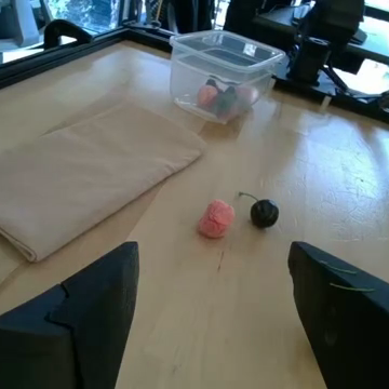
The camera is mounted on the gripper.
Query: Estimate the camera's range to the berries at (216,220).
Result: From where the picture was taken, the berries at (216,220) is about 289 mm away.
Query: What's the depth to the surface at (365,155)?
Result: The surface at (365,155) has a depth from the camera of 520 mm.
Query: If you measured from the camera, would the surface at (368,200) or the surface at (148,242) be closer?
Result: Between the surface at (368,200) and the surface at (148,242), the lens is nearest to the surface at (148,242).
